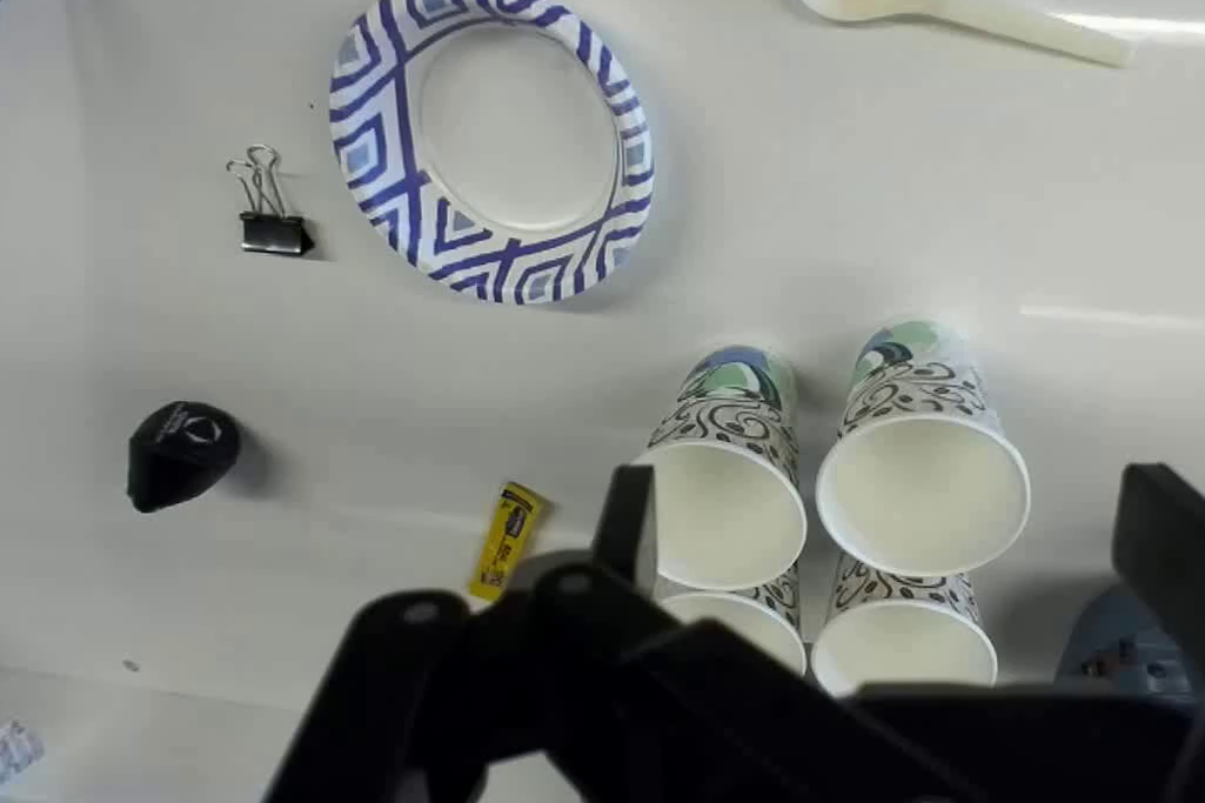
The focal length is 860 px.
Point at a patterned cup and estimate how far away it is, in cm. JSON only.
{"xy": [904, 636], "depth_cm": 40.6}
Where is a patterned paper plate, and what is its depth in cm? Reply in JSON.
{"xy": [502, 263], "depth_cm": 43.5}
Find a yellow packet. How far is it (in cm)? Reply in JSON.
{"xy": [522, 504], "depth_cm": 54.2}
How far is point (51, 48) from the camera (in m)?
0.431
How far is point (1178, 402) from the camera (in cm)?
44.4
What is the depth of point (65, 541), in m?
0.644
